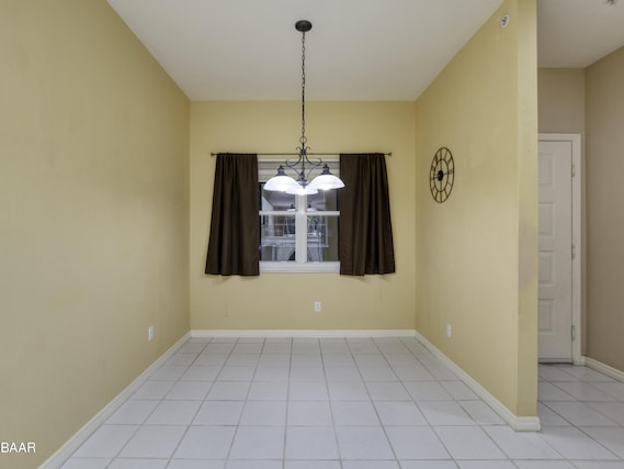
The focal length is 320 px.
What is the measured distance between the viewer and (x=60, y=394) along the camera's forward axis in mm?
1680

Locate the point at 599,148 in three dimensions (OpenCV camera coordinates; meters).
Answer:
(2.65, -0.79, 3.04)

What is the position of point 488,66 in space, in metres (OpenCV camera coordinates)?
(1.32, -1.26, 2.43)

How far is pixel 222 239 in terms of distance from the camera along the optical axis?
375cm

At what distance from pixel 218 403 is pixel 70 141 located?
202cm

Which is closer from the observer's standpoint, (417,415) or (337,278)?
(417,415)

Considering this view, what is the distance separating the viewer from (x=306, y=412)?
2.25 metres

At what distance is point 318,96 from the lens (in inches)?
147

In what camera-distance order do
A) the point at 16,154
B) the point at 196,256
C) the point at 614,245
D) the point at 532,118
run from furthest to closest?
the point at 196,256, the point at 614,245, the point at 532,118, the point at 16,154

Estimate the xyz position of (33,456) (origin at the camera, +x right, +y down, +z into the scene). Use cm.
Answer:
(-138, 109, 150)

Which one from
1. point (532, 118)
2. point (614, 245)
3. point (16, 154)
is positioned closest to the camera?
point (16, 154)

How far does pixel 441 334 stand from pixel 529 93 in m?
2.22

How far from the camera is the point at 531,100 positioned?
6.91ft

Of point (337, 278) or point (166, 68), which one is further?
point (337, 278)

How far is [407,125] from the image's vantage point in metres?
3.96

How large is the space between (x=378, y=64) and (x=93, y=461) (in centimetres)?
371

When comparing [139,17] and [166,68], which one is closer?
[139,17]

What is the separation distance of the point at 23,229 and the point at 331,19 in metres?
2.40

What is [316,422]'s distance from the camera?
2.14 m

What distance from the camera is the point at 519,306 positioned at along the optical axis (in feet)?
6.96

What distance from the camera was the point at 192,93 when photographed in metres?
3.61

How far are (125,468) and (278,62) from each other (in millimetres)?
3234

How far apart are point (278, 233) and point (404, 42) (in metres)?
2.40
